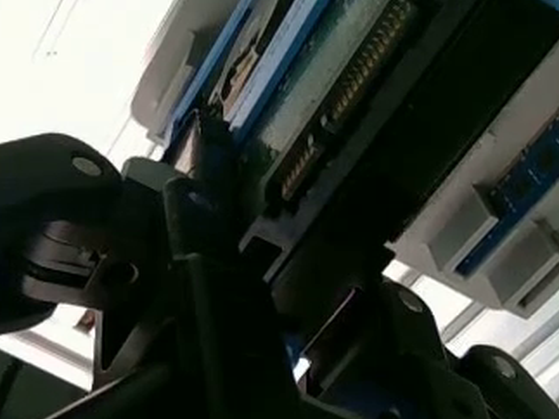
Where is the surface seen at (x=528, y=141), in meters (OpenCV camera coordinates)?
(0.105, -0.029, 0.300)

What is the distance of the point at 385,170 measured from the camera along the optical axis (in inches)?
4.36

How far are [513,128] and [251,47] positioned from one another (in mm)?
154

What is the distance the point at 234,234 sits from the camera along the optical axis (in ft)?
0.384

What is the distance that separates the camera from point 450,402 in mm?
95

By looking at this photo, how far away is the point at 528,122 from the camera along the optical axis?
29.6 cm

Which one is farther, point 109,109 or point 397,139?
point 109,109

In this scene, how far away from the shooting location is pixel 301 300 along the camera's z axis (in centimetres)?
12.3

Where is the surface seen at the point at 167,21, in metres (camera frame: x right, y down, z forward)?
(-0.046, -0.077, 0.280)

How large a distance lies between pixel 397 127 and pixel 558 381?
32.2cm

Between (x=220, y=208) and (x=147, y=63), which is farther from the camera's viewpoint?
(x=147, y=63)

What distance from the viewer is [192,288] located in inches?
3.51

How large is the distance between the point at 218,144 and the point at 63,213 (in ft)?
0.185

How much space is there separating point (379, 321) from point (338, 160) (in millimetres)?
29

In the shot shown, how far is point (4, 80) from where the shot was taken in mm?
290

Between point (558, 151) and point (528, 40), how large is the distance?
0.198 m

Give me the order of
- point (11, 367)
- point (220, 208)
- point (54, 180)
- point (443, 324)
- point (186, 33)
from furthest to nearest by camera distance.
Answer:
point (11, 367) > point (443, 324) > point (186, 33) > point (220, 208) > point (54, 180)

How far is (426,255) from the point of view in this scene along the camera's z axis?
327mm

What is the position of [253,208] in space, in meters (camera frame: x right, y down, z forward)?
(-0.005, 0.000, 0.123)

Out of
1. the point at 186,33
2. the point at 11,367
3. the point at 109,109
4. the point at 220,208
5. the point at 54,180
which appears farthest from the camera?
the point at 11,367

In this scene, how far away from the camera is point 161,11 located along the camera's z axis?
0.911 ft

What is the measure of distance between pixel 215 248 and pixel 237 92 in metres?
0.080

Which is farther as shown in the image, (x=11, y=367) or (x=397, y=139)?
(x=11, y=367)
